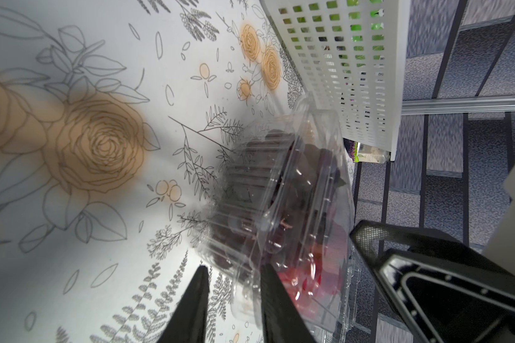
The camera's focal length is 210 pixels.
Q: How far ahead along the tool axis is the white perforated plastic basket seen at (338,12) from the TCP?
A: 4.7 inches
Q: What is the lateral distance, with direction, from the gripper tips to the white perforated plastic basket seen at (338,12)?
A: Right 3.1 inches
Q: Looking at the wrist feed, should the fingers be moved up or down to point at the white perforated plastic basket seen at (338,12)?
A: Up
